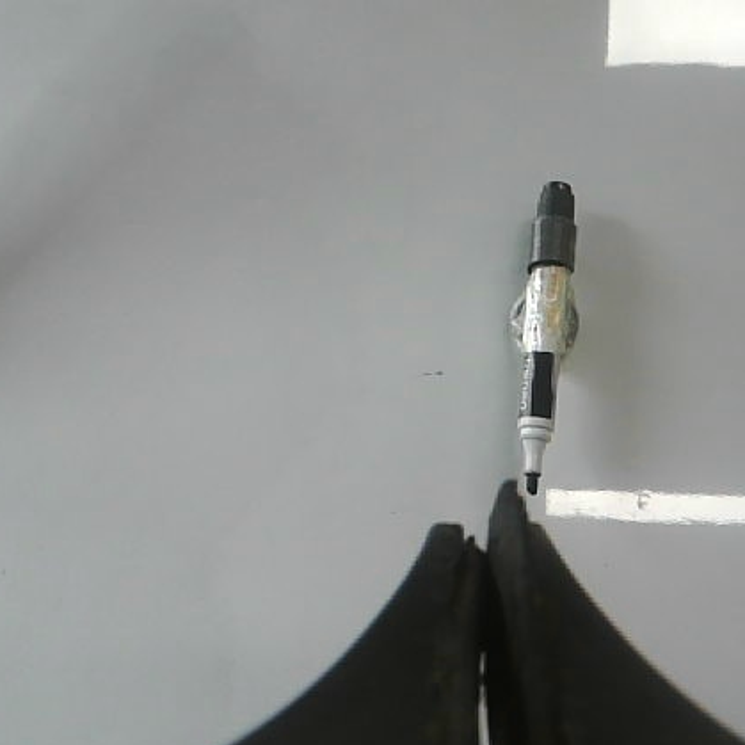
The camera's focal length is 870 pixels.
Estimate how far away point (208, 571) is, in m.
0.367
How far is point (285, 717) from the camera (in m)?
0.073
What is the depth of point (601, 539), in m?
0.369
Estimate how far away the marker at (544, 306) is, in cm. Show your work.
True size ≈ 12.2 cm
Edges: (544, 187), (544, 456)
Apparent size = 456 − 187 = 269 px
Depth = focal length × true size ÷ apparent size = 870 × 12.2 ÷ 269 = 39.5 cm
